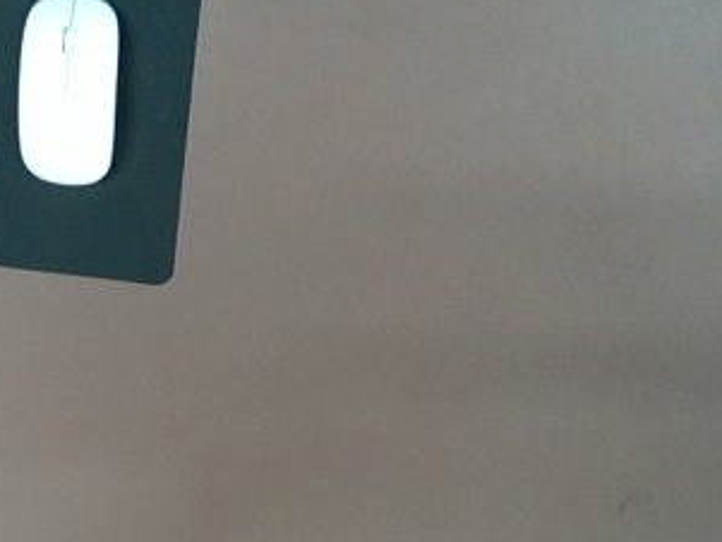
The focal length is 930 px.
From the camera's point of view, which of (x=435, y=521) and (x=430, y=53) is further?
(x=435, y=521)

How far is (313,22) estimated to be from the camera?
569 millimetres

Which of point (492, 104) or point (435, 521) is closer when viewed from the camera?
point (492, 104)

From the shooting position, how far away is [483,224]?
23.82 inches

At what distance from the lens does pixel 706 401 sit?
646mm

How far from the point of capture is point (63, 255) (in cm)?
58.0

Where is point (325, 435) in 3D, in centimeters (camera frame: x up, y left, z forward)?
(-11.0, 2.5, 62.3)

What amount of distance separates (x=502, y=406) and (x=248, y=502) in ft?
0.600

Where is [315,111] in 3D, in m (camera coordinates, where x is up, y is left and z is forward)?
(0.098, 0.029, 0.580)

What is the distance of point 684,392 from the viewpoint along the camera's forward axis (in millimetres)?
643

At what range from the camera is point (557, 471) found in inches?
25.41

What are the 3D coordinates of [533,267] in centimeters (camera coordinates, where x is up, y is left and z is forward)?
(0.2, -10.8, 61.5)

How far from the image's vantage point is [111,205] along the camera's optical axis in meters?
0.577

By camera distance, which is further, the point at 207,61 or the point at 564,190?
the point at 564,190

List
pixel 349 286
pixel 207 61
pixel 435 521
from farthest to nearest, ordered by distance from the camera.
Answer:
1. pixel 435 521
2. pixel 349 286
3. pixel 207 61

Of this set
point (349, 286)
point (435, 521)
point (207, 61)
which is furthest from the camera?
point (435, 521)

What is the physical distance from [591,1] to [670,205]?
13.7 cm

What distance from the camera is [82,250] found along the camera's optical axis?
581 mm

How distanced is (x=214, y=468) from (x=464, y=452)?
169mm

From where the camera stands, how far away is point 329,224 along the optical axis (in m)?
0.595

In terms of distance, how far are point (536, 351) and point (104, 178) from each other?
30.1 cm

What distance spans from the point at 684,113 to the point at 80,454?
44.5 cm

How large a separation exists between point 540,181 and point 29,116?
1.048ft
